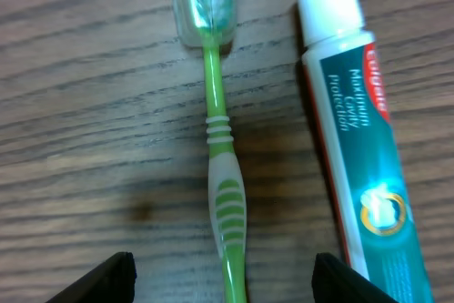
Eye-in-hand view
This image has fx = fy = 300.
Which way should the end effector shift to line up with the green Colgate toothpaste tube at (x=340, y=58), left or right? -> Right
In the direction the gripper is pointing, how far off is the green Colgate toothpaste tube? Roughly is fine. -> 2cm
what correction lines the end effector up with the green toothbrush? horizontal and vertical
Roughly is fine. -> Left 0cm, up 7cm
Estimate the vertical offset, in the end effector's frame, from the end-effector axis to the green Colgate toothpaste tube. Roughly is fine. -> Up 6cm
